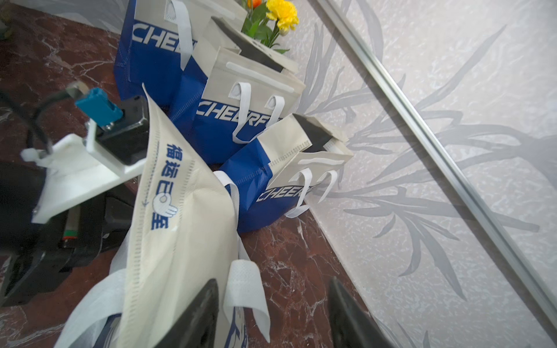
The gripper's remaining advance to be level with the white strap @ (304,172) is 23 cm.
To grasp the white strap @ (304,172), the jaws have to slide right.
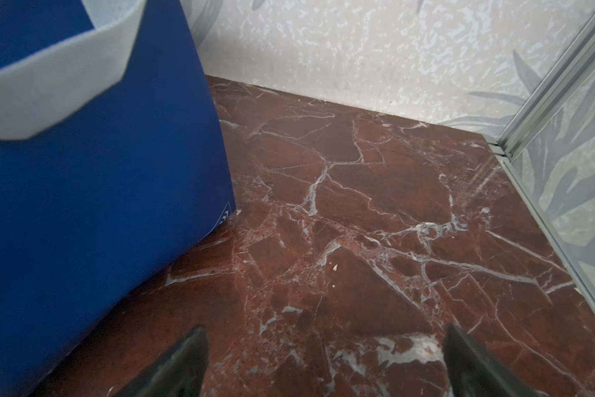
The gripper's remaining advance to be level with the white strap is 2 cm.
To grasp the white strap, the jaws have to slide left.
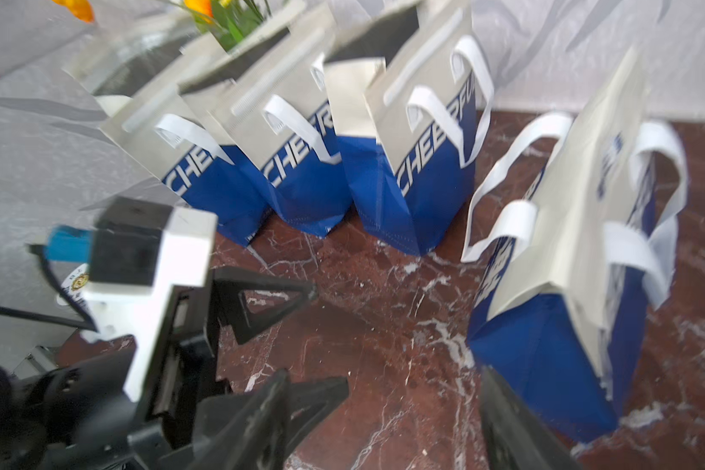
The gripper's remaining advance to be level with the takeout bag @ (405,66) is 24 cm.
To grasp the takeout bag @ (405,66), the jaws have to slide right.
